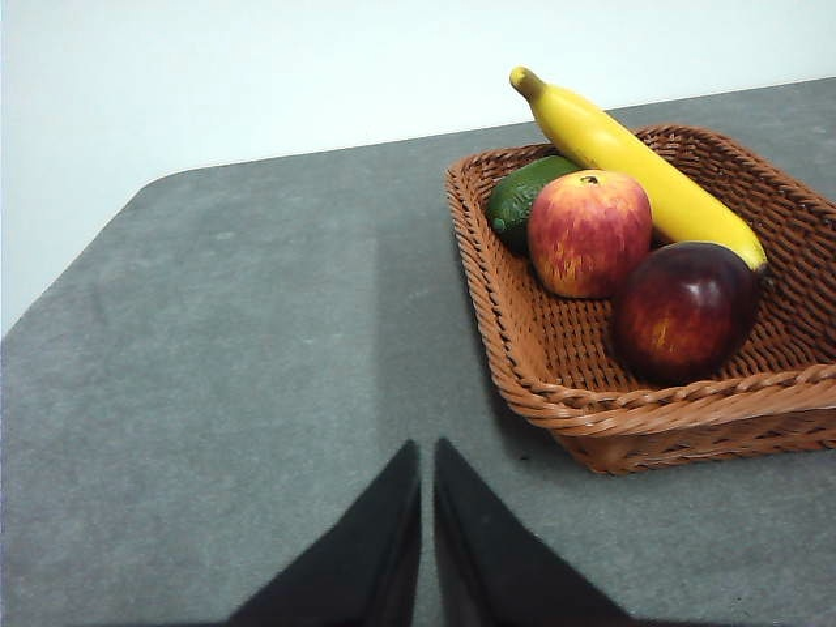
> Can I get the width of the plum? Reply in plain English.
The span of the plum from edge to edge is 6.9cm.
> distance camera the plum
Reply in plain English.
The range from the camera to the plum is 25.3cm.
